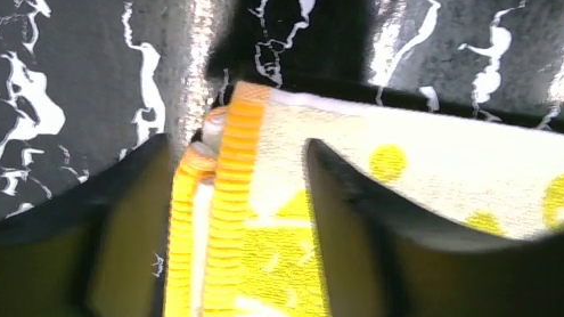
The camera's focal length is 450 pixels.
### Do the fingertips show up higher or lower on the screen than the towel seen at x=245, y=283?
higher

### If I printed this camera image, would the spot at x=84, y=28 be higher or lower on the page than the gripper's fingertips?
higher

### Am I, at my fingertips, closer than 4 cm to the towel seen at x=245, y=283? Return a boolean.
false

